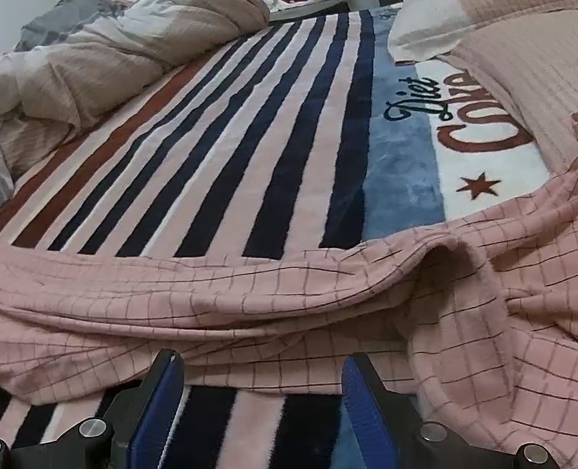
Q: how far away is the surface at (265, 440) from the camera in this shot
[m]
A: ~0.173 metres
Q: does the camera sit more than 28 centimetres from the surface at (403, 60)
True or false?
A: true
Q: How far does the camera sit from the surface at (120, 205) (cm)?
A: ~40.7 centimetres
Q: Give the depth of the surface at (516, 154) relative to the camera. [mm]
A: ~293 millimetres
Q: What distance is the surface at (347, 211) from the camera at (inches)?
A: ~11.7 inches
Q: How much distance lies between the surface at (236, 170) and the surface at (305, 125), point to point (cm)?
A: ~10.9 centimetres
